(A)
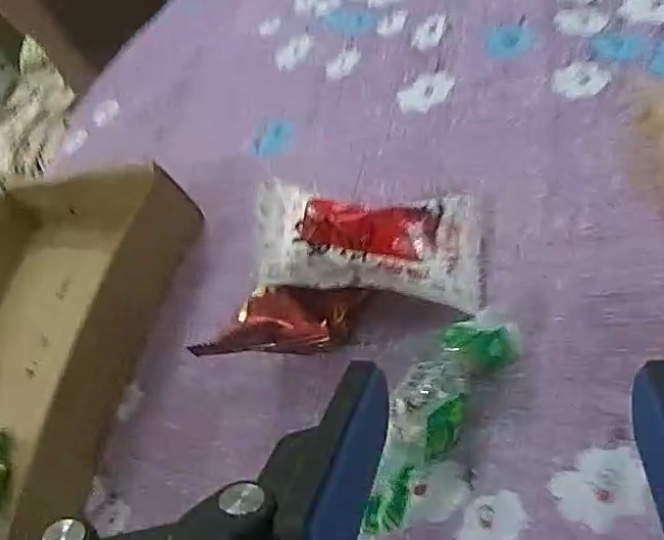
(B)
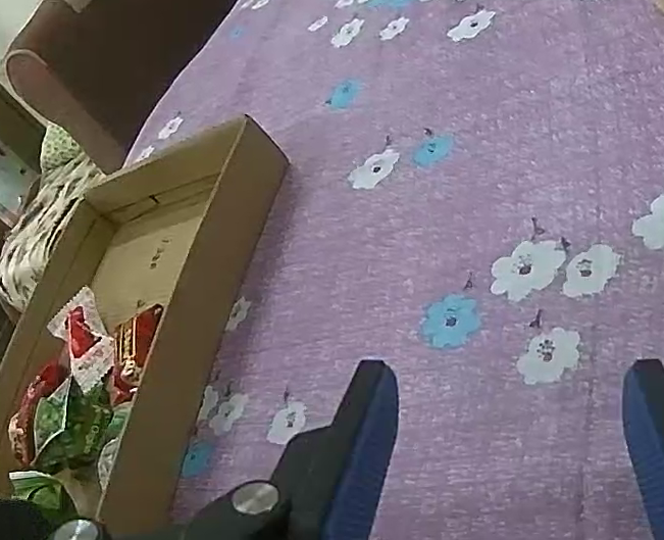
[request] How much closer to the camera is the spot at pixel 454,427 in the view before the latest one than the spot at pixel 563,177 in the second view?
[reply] 1.6 in
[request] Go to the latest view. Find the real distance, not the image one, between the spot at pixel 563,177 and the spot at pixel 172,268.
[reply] roughly 9.3 in
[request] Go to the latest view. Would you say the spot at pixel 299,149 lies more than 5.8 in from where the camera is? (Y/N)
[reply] Y
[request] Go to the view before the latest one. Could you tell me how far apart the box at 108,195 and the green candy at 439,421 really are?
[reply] roughly 9.1 in
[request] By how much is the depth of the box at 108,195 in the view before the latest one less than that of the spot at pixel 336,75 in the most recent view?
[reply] 2.0 in
